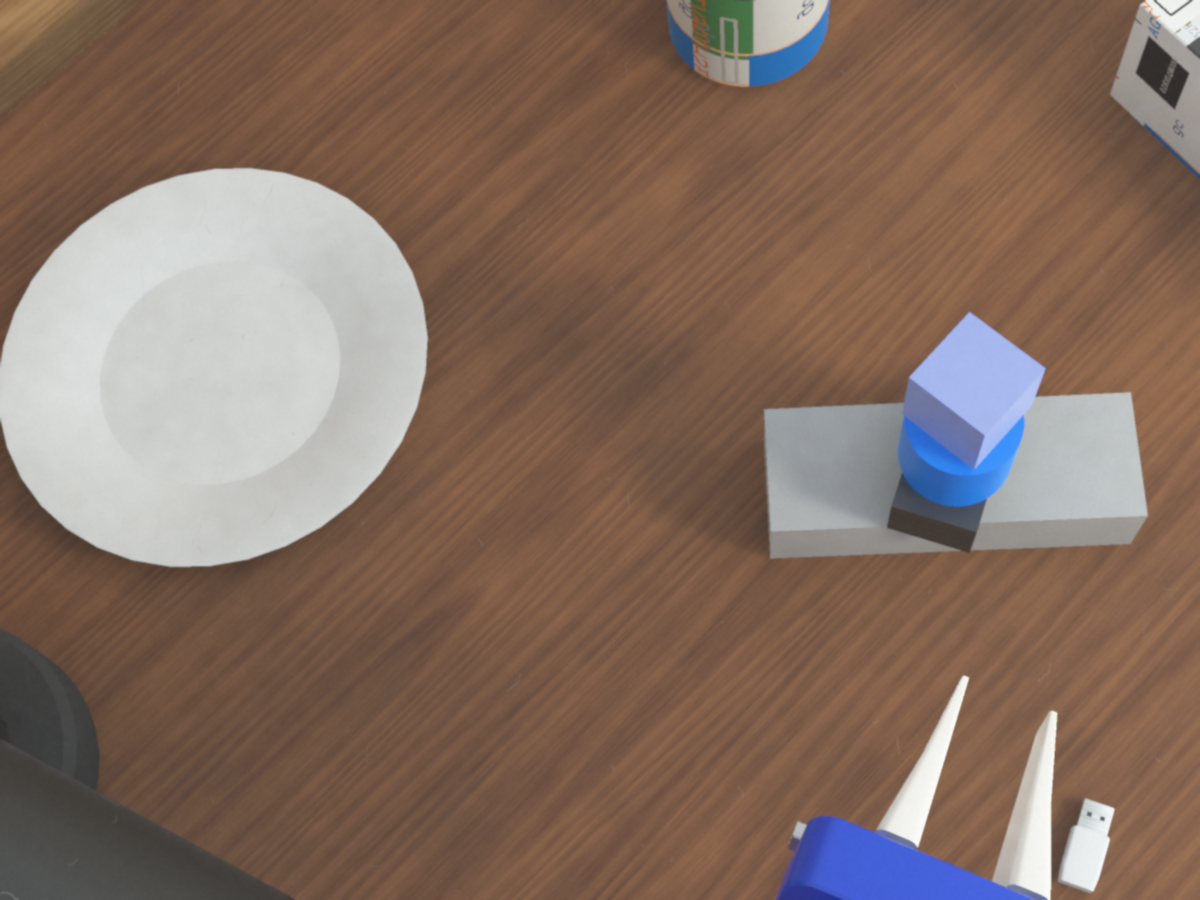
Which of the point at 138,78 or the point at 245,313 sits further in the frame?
the point at 138,78

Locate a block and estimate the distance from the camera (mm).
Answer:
[1034,507], 725 mm

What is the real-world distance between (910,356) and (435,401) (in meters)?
0.213

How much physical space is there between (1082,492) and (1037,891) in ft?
0.738

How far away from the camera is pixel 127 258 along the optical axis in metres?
0.832

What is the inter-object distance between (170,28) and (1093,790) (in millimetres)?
567

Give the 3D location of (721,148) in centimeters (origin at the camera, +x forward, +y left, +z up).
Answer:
(83.9, -5.7, 14.2)

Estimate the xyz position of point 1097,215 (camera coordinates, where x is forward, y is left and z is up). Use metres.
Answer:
(0.811, -0.226, 0.107)

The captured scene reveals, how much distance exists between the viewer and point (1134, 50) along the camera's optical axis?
792mm

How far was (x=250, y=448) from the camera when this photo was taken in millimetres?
798

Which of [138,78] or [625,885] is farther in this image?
[138,78]

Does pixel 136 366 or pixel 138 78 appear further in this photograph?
pixel 138 78

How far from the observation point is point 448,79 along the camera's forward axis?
0.866 meters

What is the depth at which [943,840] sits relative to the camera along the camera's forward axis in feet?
2.346

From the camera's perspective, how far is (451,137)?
0.854 meters

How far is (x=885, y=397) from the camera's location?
30.97 inches

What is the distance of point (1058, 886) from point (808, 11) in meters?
0.394

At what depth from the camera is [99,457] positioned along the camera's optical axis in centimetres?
79.8

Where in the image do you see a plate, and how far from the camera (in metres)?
[212, 367], 0.815 metres
